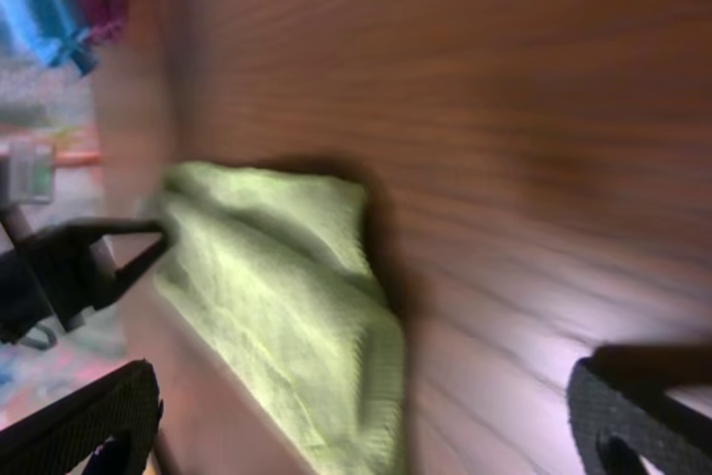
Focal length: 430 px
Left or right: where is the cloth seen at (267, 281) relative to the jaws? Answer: Left
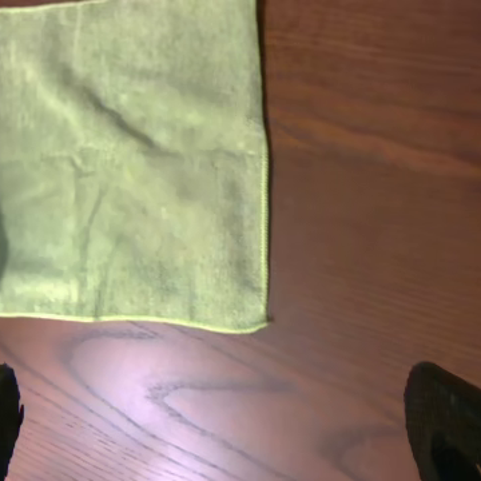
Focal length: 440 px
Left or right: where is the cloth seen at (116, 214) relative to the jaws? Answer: Left
